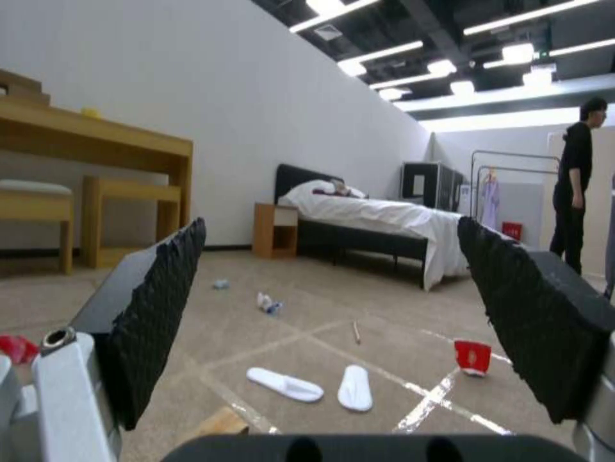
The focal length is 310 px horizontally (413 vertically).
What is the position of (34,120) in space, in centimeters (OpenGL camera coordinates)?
(-161.7, 47.6, -181.8)

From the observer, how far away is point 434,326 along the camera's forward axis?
1726mm

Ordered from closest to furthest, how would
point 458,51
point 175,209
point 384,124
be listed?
point 175,209, point 384,124, point 458,51

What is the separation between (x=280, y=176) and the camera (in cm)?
383.3

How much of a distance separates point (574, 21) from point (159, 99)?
285.65 inches

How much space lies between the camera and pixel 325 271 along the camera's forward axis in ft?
9.55

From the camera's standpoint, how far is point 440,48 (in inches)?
271.67

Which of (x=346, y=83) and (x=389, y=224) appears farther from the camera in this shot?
(x=346, y=83)

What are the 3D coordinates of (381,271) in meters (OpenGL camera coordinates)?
(0.728, -0.323, -3.156)

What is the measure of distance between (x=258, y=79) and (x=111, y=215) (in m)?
1.88

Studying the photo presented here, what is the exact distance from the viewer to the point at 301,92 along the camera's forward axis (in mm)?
4059

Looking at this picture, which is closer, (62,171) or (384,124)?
(62,171)

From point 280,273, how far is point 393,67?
694.9 cm

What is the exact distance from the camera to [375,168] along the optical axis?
216.95 inches

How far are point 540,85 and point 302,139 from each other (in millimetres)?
6566

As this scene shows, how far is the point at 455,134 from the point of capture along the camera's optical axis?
276.74 inches

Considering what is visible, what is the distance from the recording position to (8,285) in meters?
1.59

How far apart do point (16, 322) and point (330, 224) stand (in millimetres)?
2472

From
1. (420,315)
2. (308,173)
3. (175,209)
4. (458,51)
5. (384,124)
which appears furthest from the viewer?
(458,51)

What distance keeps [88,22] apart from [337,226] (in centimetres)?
242.0

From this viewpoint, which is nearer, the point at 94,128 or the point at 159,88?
the point at 94,128

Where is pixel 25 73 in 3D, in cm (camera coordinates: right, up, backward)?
(-191.3, 78.3, -209.5)

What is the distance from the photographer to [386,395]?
1005 millimetres
